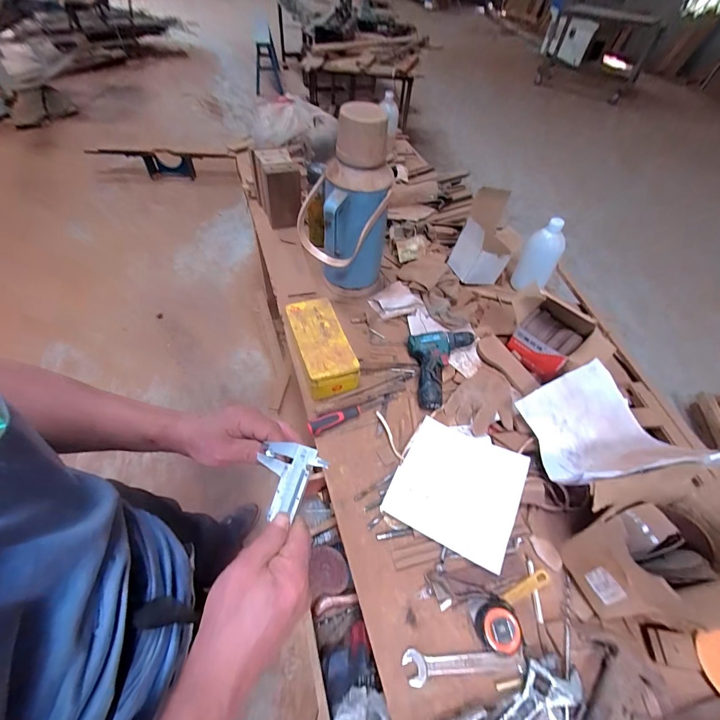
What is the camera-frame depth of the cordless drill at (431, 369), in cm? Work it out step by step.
Edge pixels: (436, 331), (436, 410)
Real size parallel to the image plane ≈ 18.2 cm
Apparent size = 410 − 331 = 79 px
Focal length ≈ 330 px
Depth = focal length × real size ÷ apparent size = 330 × 18.2 ÷ 79 = 76.0 cm
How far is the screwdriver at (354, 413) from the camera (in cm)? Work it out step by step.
Edge pixels: (310, 432), (390, 392)
Real size parallel to the image plane ≈ 19.1 cm
Apparent size = √((390 − 310)² + (432 − 392)²) = 89 px
Depth = focal length × real size ÷ apparent size = 330 × 19.1 ÷ 89 = 70.8 cm
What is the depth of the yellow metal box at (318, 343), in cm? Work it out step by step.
Edge pixels: (310, 298), (340, 395)
Real size parallel to the image plane ≈ 23.5 cm
Apparent size = √((340 − 310)² + (395 − 298)²) = 102 px
Depth = focal length × real size ÷ apparent size = 330 × 23.5 ÷ 102 = 76.0 cm
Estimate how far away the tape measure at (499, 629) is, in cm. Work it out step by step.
Edge pixels: (499, 604), (499, 653)
Real size parallel to the image plane ≈ 7.3 cm
Apparent size = 653 − 604 = 49 px
Depth = focal length × real size ÷ apparent size = 330 × 7.3 ÷ 49 = 49.2 cm
